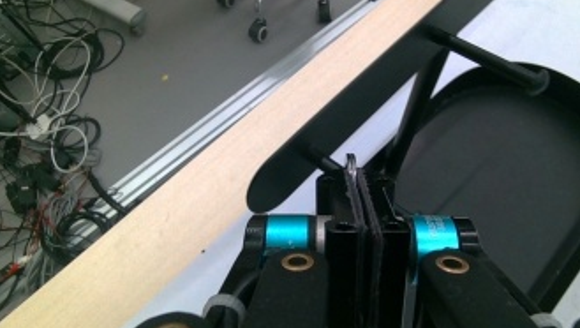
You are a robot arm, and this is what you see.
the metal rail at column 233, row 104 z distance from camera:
1.25 m
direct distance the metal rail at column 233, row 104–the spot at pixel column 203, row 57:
0.24 m
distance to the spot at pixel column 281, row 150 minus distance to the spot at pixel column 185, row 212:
-0.22 m
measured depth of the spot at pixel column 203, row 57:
1.36 m
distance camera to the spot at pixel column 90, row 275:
0.32 m
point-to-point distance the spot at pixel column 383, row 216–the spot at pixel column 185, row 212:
0.27 m
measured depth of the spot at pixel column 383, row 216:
0.09 m
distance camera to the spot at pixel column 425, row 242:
0.08 m
